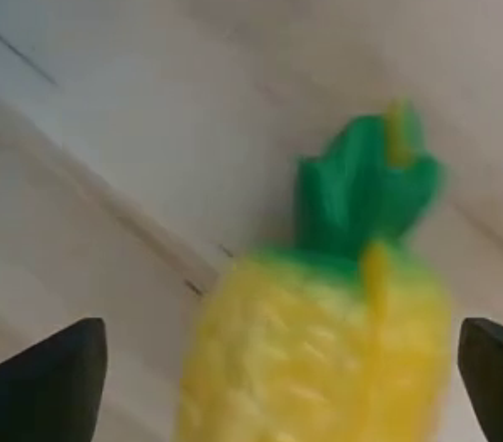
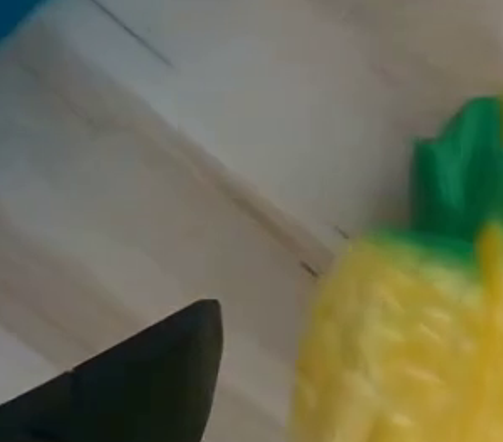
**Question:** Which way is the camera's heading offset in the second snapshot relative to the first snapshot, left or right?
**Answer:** Left.

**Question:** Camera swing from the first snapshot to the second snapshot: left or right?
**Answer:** Left.

